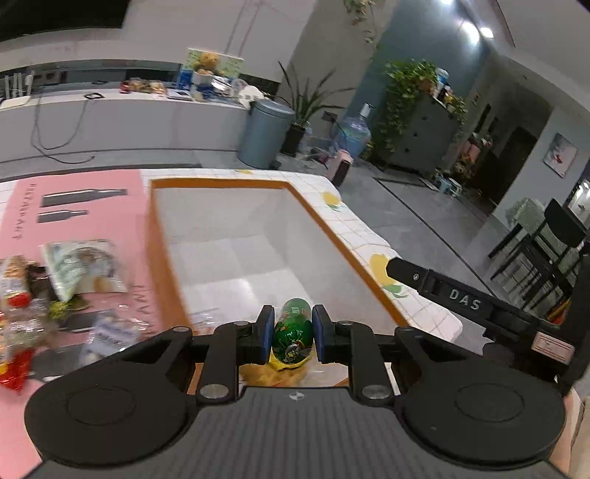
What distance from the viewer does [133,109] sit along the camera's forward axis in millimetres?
1102

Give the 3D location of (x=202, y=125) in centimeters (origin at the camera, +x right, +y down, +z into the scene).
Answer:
(-53.4, -69.0, 139.6)

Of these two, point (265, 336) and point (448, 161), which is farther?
point (448, 161)

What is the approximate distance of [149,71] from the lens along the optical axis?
1.240 meters

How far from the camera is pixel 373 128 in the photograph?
2463mm

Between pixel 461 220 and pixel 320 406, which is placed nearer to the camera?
pixel 320 406

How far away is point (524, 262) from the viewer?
7.981 ft

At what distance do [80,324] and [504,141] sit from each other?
575.7cm

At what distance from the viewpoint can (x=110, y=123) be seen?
1071 millimetres

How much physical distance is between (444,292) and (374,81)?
246.6 cm

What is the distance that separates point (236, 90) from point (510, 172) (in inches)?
184.14

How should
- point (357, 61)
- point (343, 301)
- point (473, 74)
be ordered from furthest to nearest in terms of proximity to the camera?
point (473, 74) > point (357, 61) > point (343, 301)

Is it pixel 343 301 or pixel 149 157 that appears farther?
pixel 149 157

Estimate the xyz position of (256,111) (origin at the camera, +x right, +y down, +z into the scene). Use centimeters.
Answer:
(-22.4, -76.1, 140.8)

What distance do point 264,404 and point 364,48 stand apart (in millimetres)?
2422

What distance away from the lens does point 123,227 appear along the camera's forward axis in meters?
0.353

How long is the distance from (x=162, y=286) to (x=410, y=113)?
2.640 m

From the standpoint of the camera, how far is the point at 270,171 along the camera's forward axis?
0.664 m

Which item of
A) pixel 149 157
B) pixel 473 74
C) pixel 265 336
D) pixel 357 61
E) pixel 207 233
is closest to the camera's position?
pixel 265 336

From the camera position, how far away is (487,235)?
2.636 metres

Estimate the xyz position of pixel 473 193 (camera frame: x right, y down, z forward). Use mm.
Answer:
(3063, -919, 3990)

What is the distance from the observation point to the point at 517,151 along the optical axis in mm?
3495

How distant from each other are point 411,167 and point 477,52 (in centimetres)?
198.1
